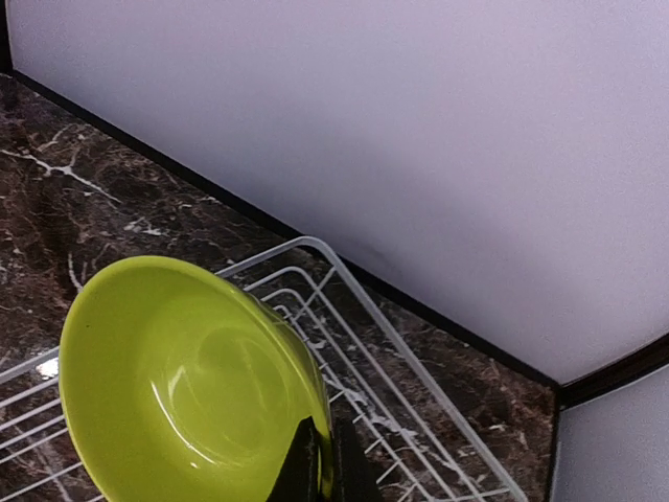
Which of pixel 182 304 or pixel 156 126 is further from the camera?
pixel 156 126

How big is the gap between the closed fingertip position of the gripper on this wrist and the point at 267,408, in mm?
44

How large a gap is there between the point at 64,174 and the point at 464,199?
1.557 ft

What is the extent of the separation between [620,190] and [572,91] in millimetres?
112

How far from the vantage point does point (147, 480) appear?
11.7 centimetres

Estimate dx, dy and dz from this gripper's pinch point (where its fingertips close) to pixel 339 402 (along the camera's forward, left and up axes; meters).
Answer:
(0.240, -0.014, -0.096)

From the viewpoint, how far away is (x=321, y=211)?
426mm

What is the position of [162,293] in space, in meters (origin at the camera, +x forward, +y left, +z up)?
(0.123, 0.060, -0.015)

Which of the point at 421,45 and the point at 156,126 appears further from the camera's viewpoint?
the point at 156,126

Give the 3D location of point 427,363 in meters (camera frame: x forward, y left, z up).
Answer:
(0.395, -0.120, -0.130)

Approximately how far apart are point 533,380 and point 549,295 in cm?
17.6

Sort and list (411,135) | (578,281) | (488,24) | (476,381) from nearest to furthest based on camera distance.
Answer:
(488,24) → (411,135) → (578,281) → (476,381)

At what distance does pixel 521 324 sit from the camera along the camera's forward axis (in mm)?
426

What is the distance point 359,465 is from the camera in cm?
6.9

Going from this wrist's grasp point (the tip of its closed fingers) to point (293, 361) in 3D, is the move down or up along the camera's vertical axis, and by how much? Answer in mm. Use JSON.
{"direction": "up", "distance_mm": 25}

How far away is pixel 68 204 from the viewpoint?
1.137 ft

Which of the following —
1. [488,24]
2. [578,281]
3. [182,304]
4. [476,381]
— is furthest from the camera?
[476,381]

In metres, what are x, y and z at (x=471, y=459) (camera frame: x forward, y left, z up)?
(0.338, -0.168, -0.236)

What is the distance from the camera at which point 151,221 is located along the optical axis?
0.38 m

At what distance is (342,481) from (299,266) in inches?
13.86

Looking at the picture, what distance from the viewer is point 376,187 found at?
374mm

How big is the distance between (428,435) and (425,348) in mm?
106

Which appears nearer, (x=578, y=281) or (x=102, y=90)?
(x=578, y=281)

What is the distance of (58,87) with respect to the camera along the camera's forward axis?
441mm

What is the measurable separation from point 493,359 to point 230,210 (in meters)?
0.40

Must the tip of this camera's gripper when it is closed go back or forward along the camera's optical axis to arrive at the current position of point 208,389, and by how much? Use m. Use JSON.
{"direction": "forward", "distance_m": 0.042}

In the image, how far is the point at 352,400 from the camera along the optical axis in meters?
0.34
